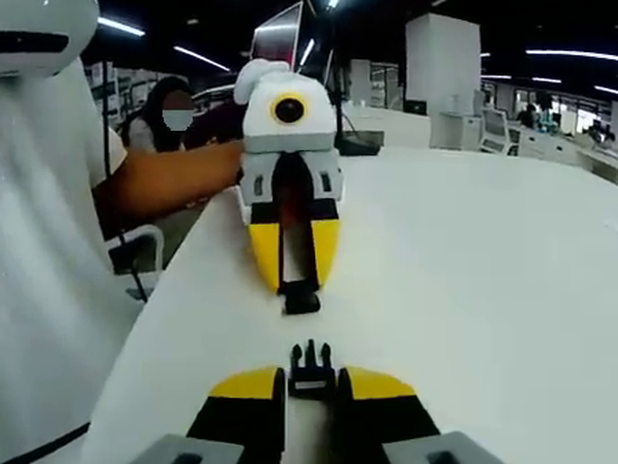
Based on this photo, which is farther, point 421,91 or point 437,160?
point 421,91

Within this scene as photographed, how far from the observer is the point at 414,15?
413.5 cm

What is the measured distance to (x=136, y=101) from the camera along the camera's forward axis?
4.592 meters

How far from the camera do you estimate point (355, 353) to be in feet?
0.456

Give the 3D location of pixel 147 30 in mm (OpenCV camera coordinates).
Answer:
(-2968, -3747, 3809)

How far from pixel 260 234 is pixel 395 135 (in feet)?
7.030

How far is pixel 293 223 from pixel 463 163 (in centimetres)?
46.5

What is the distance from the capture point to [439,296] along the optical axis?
17.5 centimetres

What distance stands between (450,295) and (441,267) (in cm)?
3.5

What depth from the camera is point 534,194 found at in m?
0.370

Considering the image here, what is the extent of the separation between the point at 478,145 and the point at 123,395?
3.940 m

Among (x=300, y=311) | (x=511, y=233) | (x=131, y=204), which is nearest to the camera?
(x=300, y=311)

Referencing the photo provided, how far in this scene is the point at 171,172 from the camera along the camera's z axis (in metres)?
0.356

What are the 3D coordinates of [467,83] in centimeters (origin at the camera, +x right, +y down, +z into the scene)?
(271.3, -261.9, 404.1)

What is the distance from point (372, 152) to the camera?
585 mm

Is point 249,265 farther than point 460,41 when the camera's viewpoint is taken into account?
No

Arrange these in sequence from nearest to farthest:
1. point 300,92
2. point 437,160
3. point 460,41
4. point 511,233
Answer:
point 300,92
point 511,233
point 437,160
point 460,41

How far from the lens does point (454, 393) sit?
0.109m

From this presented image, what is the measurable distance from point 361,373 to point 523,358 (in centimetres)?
10.0

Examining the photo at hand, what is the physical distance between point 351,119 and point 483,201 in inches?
74.00

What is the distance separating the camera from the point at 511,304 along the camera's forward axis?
0.158 metres

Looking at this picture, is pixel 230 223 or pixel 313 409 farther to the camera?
pixel 230 223

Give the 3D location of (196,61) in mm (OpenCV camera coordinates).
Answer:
(-2501, -3810, 5326)
